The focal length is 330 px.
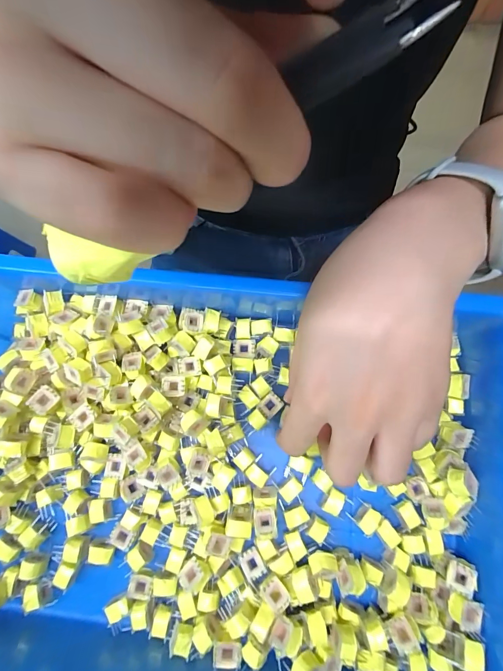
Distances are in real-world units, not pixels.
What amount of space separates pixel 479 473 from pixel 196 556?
18.8 centimetres

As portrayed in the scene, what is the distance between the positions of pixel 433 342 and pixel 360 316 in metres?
0.034

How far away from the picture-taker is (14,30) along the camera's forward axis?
63 millimetres

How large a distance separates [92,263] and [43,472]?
0.611 ft

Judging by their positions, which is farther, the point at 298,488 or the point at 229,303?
the point at 229,303

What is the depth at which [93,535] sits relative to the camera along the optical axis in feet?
0.740

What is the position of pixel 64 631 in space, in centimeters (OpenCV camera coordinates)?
(-12.1, 19.2, 21.2)

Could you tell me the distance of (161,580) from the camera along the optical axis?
214 millimetres

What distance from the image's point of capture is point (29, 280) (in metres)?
0.245

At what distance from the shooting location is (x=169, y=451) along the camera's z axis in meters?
0.227

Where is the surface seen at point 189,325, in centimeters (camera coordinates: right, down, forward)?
(-4.5, -0.7, 23.6)

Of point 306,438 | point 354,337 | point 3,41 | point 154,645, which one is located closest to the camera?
point 3,41

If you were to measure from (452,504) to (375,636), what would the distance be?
0.290ft

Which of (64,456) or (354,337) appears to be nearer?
(354,337)

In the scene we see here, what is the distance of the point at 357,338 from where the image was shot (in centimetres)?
15.2

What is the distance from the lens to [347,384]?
158 millimetres

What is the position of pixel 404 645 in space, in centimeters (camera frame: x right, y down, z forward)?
(8.7, 17.6, 18.6)

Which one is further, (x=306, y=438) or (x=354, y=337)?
(x=306, y=438)

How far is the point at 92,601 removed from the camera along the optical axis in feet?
0.721

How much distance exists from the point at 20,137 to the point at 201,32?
1.75 inches

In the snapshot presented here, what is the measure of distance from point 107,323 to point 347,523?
0.715 feet

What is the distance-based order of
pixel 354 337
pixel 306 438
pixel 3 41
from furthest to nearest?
pixel 306 438
pixel 354 337
pixel 3 41

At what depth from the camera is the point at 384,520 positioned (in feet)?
0.711
